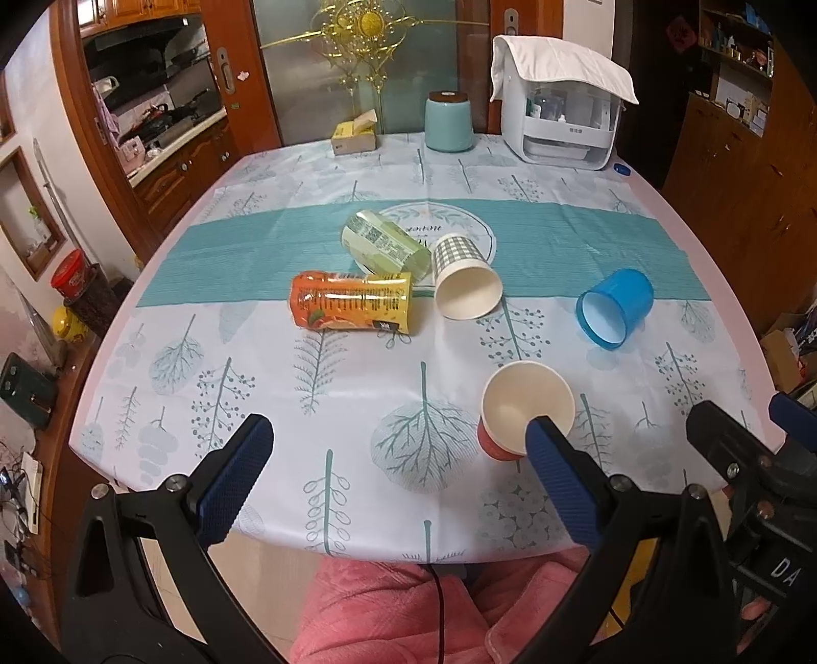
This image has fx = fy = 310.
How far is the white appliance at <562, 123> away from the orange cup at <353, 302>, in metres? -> I'd say 0.590 metres.
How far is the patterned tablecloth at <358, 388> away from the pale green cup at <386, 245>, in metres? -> I'd say 0.163 metres.
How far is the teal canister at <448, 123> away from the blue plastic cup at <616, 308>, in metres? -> I'd say 0.542 metres.
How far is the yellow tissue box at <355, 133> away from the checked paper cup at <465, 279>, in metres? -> I'd say 0.547 metres.
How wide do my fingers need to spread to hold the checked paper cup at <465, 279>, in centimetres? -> 6.7 centimetres, roughly.
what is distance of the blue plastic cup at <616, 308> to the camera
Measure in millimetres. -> It's roughly 273 millimetres from the lens.
